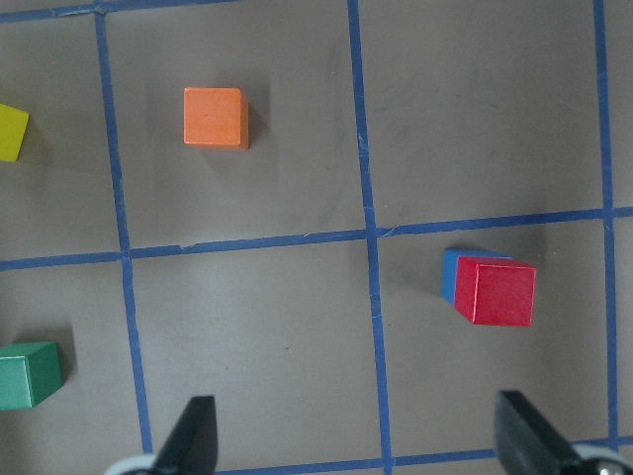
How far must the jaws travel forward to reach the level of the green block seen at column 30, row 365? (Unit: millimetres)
252 millimetres

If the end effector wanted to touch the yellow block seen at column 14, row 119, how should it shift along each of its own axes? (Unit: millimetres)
295 millimetres to the left / 137 millimetres up / 281 millimetres forward

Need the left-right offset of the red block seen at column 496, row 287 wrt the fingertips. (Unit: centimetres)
12.8 centimetres to the right

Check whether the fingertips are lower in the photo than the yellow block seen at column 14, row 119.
yes

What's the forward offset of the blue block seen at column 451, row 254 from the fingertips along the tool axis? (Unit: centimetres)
28.0 centimetres

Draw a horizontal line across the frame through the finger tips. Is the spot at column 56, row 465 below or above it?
below

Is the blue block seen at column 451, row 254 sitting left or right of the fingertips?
right

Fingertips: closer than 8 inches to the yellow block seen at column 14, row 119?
no

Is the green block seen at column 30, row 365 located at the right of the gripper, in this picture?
no

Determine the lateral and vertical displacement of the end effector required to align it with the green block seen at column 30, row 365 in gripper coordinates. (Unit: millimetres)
278 millimetres to the left / 89 millimetres down

